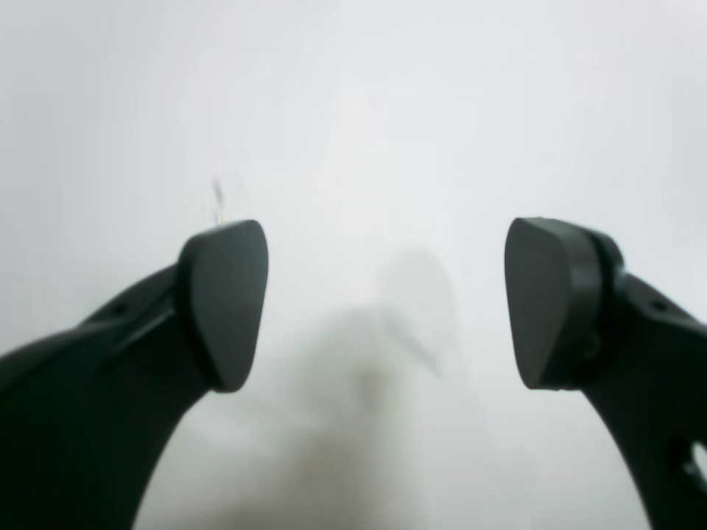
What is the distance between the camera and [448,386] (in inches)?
6.16

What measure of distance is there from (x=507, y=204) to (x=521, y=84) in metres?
0.06

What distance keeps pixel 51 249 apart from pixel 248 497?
0.497 ft

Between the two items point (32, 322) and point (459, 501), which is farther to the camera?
point (32, 322)

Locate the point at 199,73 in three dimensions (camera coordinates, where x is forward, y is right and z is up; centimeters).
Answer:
(22.4, -8.1, 10.2)

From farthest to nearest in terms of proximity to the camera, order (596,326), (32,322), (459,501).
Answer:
(32,322) → (459,501) → (596,326)

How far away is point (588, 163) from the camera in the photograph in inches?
6.61

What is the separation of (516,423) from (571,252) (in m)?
0.10

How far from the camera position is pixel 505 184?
173 mm

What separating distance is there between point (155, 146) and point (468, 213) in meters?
0.16

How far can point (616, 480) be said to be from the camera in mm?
136

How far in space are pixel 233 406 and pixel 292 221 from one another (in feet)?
0.28

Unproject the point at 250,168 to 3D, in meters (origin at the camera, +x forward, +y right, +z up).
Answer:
(0.202, -0.049, 0.047)

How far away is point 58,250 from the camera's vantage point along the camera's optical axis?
0.686 feet

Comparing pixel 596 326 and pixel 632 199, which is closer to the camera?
pixel 596 326

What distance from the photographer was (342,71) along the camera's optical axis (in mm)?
206

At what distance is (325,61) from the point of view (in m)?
0.21

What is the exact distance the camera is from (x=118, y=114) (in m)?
0.23

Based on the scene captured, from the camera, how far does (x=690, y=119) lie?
0.16 meters

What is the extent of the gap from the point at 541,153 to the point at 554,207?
2.7cm

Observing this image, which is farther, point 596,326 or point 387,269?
point 387,269

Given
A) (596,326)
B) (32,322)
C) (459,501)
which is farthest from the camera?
(32,322)

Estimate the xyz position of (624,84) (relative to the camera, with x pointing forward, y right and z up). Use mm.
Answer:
(173, 126, 84)
